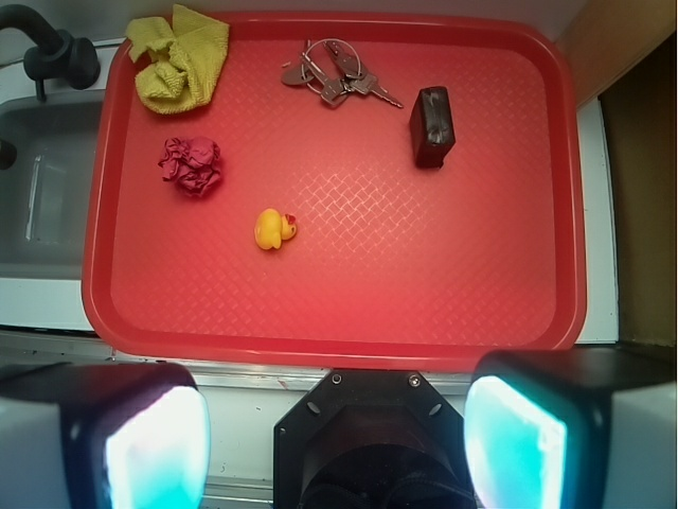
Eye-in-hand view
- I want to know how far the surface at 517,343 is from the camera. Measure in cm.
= 27.9
